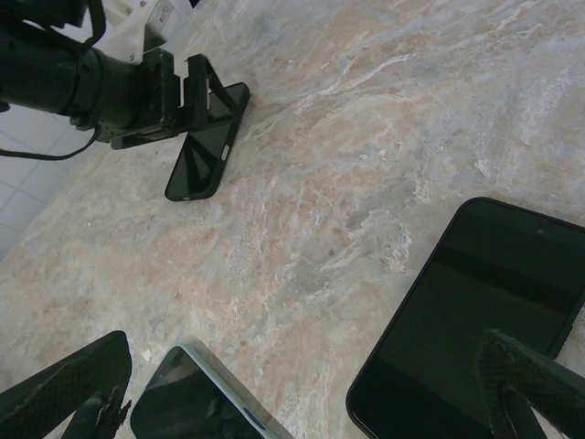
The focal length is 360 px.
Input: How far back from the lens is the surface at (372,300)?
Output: Roughly 22.9 cm.
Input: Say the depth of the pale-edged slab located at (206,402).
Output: Roughly 24.7 cm.
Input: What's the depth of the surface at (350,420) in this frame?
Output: Roughly 20.4 cm.
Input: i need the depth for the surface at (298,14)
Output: Roughly 44.6 cm.
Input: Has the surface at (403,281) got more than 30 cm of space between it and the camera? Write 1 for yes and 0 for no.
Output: 0
